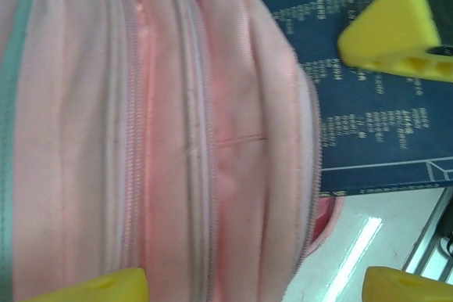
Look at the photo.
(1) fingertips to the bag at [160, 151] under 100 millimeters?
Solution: Yes
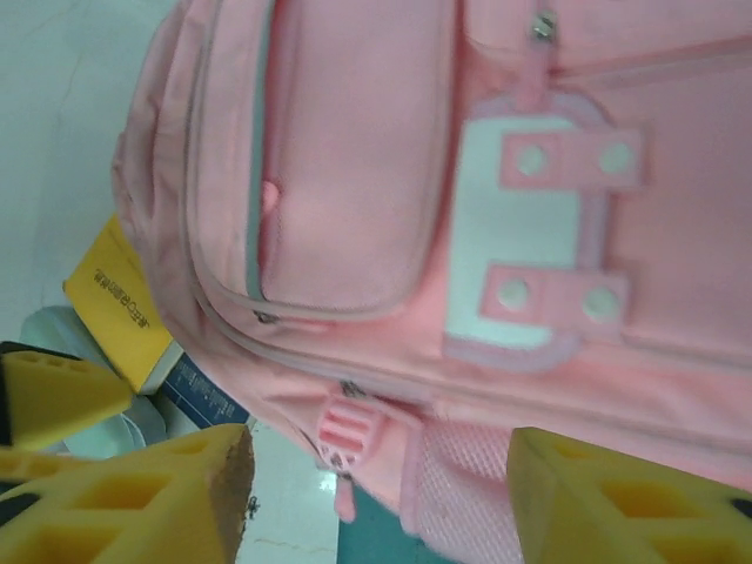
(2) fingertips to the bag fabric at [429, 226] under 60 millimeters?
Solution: No
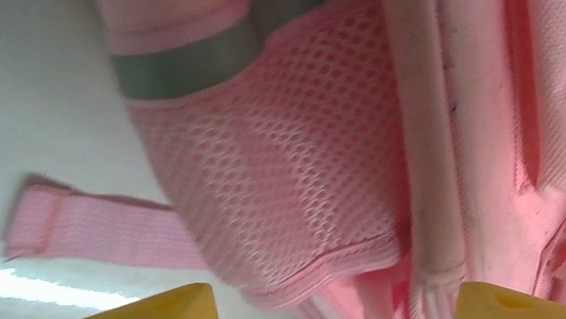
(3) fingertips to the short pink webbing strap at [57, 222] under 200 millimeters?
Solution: Yes
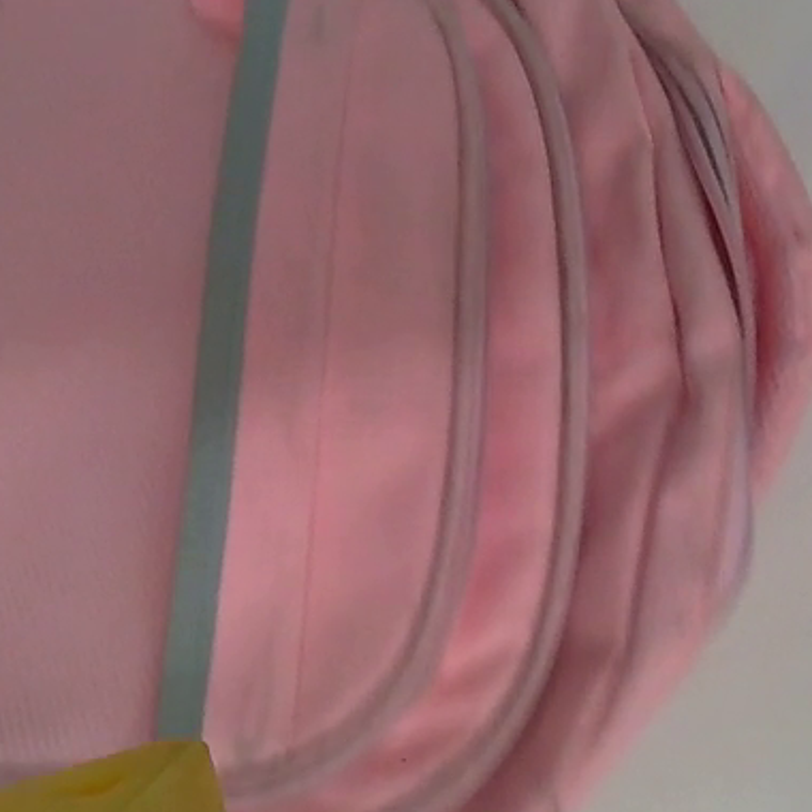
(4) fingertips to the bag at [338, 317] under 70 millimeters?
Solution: No
